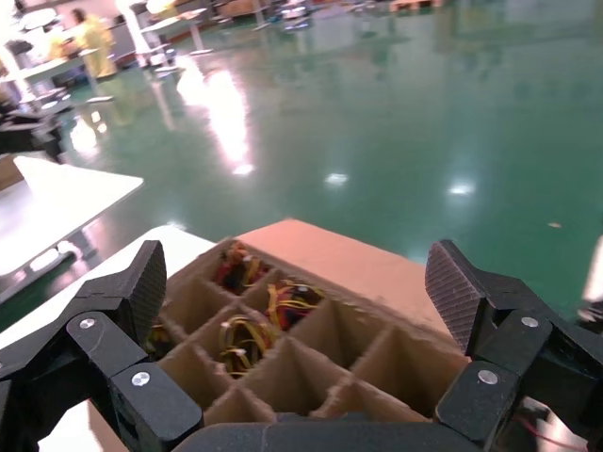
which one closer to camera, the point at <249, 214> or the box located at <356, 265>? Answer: the box located at <356, 265>
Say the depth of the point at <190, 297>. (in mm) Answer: 585 mm
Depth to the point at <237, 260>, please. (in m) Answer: 0.596 m
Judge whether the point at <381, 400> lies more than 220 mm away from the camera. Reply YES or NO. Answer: YES
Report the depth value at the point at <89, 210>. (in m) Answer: 1.455 m
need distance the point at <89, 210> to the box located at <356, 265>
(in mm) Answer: 1218 mm
